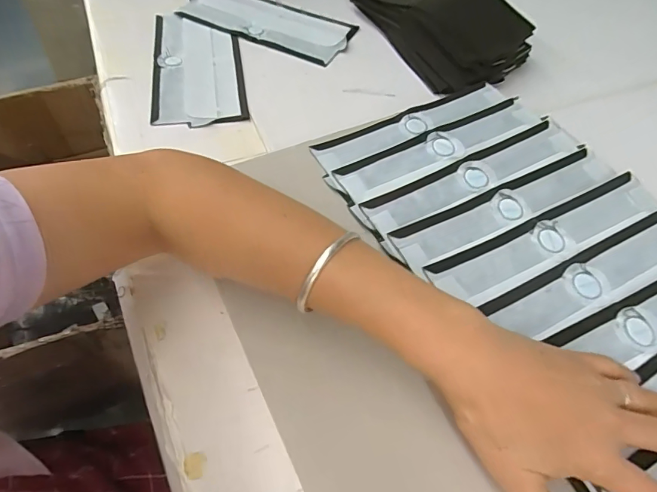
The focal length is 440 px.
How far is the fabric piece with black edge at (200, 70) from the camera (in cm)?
55.3
